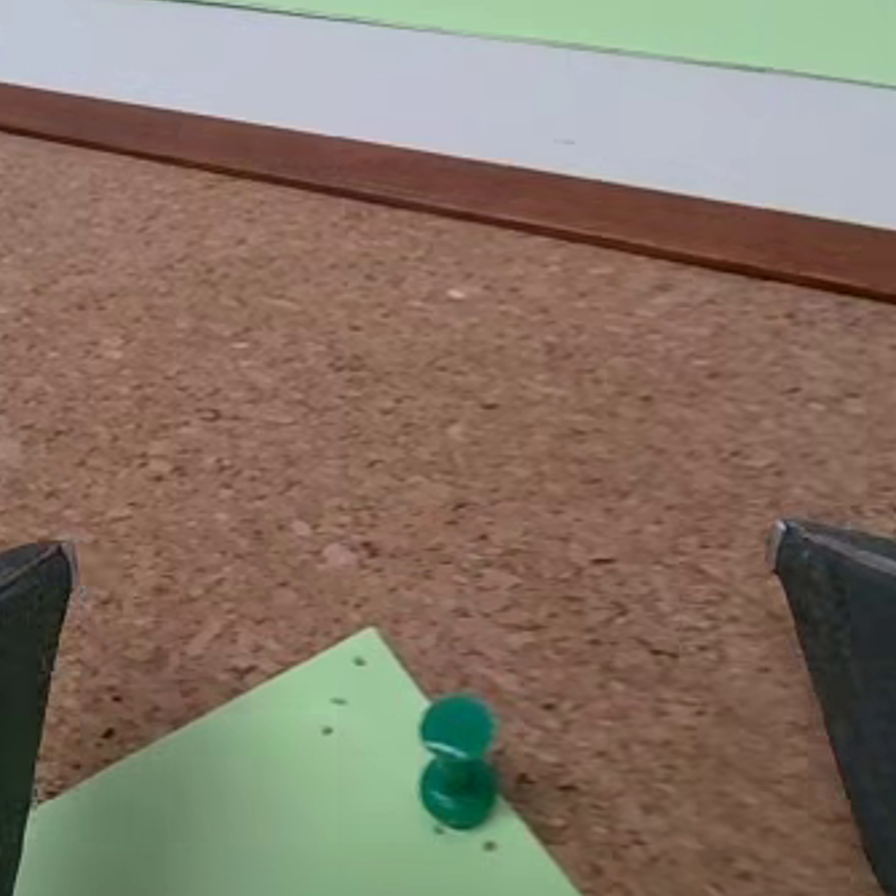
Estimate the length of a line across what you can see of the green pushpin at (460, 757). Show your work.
Physical size ≈ 1.3 cm
Edges: (460, 696), (460, 830)
Apparent size = 830 - 696 = 134 px
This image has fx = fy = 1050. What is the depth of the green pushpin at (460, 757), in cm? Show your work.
Distance from the camera = focal length × physical size / apparent size = 1050 × 1.3 / 134 = 10.2 cm
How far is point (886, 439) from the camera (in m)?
0.136
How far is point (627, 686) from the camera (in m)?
0.112
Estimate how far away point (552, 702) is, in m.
0.111
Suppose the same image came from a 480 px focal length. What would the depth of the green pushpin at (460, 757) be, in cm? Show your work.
Distance from the camera = focal length × physical size / apparent size = 480 × 1.3 / 134 = 4.7 cm
